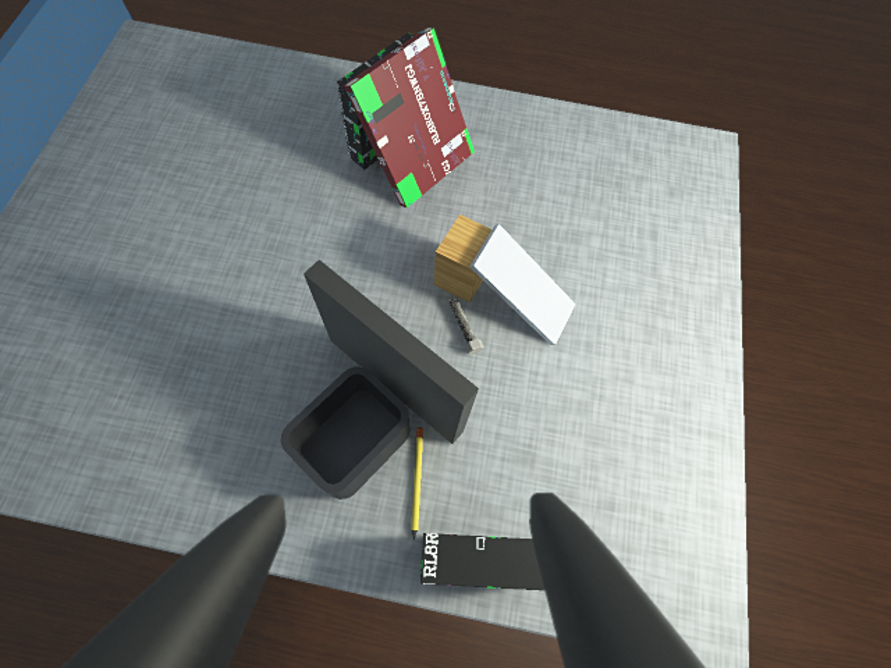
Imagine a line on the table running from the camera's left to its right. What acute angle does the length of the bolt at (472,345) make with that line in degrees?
68
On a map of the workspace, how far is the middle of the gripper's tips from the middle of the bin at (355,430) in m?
0.130
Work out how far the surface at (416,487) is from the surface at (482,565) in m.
0.117
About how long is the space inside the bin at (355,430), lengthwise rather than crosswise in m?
0.099
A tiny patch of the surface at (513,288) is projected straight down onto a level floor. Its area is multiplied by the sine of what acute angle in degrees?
55
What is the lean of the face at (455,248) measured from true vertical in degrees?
90
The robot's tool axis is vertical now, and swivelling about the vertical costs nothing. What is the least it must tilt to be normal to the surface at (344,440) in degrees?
0
